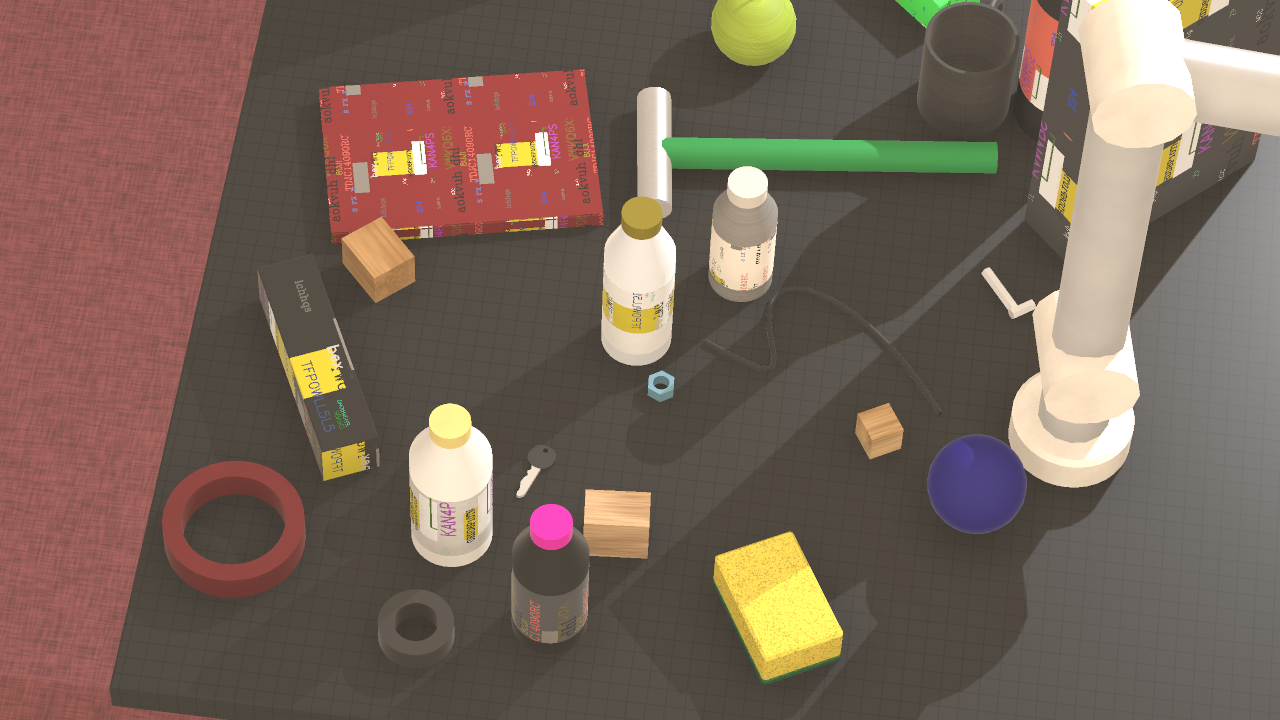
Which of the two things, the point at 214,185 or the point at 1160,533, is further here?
the point at 214,185

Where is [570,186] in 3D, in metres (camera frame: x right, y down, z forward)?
(-0.054, -0.135, 3.231)

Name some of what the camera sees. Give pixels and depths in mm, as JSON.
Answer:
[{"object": "hex key", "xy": [1006, 296], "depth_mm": 3190}]

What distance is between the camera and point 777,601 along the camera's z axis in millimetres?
2994

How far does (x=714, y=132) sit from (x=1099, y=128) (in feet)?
1.924

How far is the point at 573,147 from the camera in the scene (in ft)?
10.671

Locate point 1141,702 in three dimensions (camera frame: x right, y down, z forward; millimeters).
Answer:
(361, 246, 2998)

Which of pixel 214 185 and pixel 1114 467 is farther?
pixel 214 185

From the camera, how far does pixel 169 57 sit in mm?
4440

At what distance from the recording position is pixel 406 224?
3.205m

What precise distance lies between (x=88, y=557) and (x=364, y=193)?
0.975 m

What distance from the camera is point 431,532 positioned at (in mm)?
3014

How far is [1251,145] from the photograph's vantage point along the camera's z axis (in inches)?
128.25

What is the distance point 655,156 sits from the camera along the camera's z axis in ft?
10.610

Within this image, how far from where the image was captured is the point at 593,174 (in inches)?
127.48

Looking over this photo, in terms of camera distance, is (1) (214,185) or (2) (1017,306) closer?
(2) (1017,306)

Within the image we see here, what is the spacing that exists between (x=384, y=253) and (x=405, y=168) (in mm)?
98

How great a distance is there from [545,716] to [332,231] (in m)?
0.450
